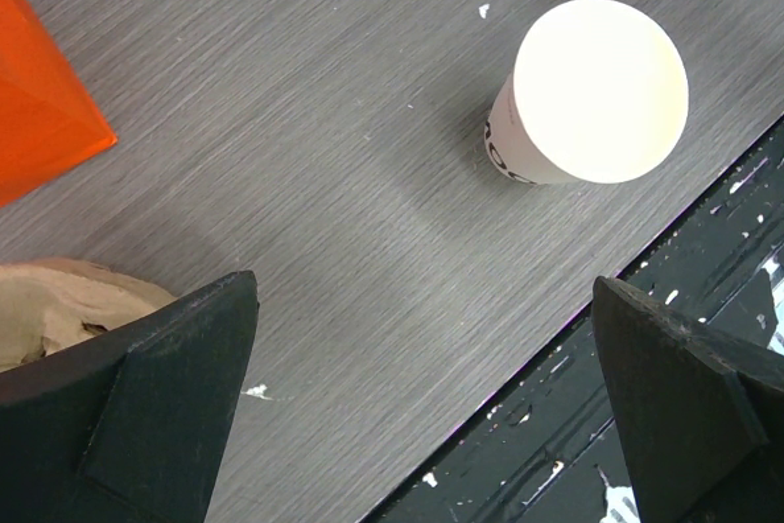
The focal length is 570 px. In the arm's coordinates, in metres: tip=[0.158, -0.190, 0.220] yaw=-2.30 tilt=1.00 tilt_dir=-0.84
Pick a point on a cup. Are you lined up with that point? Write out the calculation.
Cup: pixel (590, 110)
Going straight down, the gripper lands at: (372, 285)
Offset right in the image: about 0.093 m
Offset up in the image: about 0.080 m
Image right, in the arm's axes = (cos(yaw), sin(yaw)) = (cos(-2.30), sin(-2.30)) = (-0.666, -0.746)
Image up, in the arm's axes = (-sin(yaw), cos(yaw)) = (0.746, -0.666)
Move = offset right * image right + offset up * image up = 0.093 * (-0.666, -0.746) + 0.080 * (0.746, -0.666) = (-0.002, -0.123) m
Goal = tip + move = (0.158, -0.190) + (-0.002, -0.123) = (0.156, -0.313) m
Distance to move = sqrt((-0.002)^2 + (-0.123)^2) = 0.123 m
Lined up (within 0.02 m)? 0.123 >= 0.02, so no
